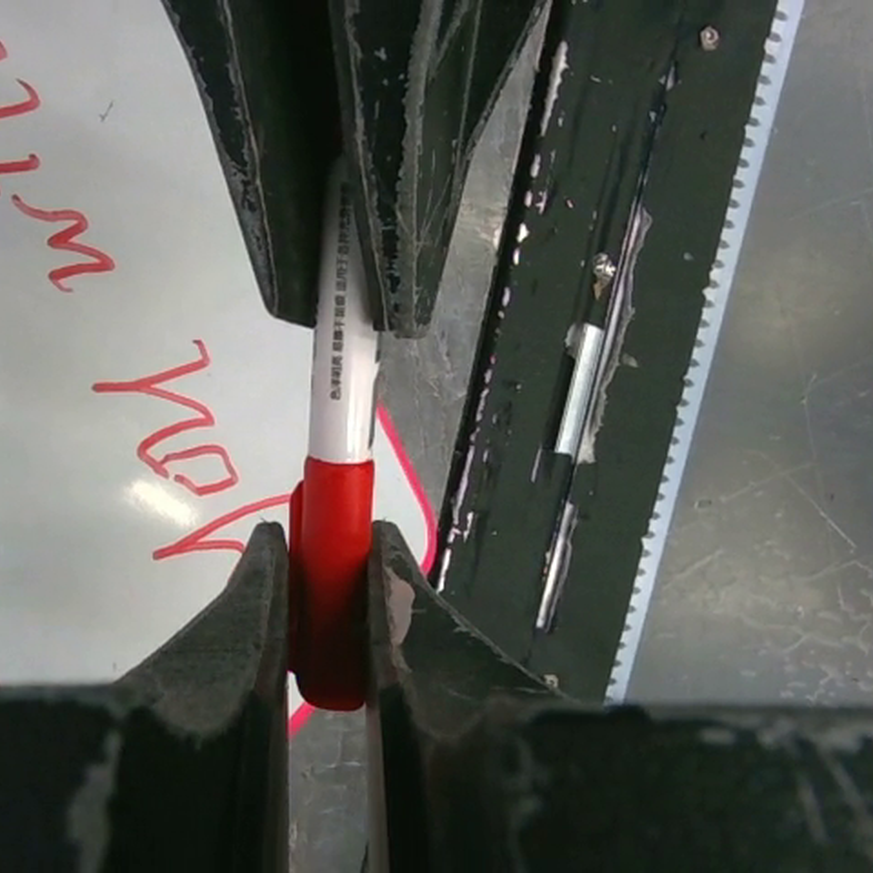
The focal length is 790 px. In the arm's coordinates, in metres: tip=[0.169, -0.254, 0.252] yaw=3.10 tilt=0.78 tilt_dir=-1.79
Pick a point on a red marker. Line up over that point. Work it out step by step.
Red marker: at (331, 499)
Where the gripper would land: (331, 537)
Offset right in the picture: about -0.005 m
Offset up in the picture: about 0.013 m
Picture right, in the arm's axes = (cos(yaw), sin(yaw)) = (cos(3.10), sin(3.10)) = (-0.999, 0.042)
Picture up, in the arm's axes = (-sin(yaw), cos(yaw)) = (-0.042, -0.999)
Move = offset right * picture right + offset up * picture up = -0.005 * (-0.999, 0.042) + 0.013 * (-0.042, -0.999) = (0.004, -0.013) m
Target = tip + move = (0.169, -0.254) + (0.004, -0.013) = (0.173, -0.267) m
Distance to move = sqrt(0.004^2 + (-0.013)^2) = 0.014 m
Lined up before moving (within 0.02 m)? 0.014 < 0.02, so yes
